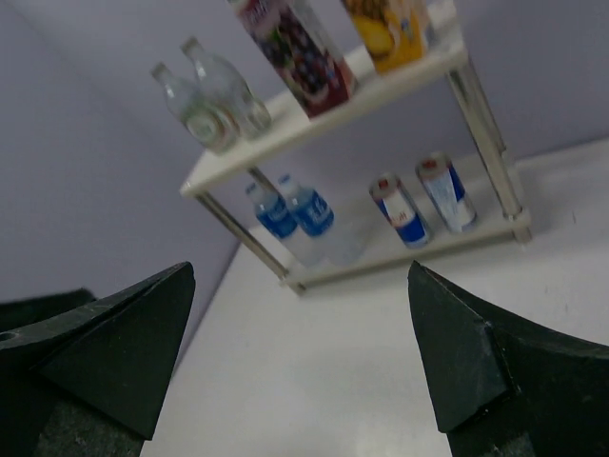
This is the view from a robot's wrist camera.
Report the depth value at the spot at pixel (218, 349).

88.1 centimetres

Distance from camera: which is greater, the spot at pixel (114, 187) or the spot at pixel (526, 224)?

the spot at pixel (114, 187)

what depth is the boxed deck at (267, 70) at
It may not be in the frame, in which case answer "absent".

absent

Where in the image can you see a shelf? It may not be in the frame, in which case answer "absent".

(382, 90)

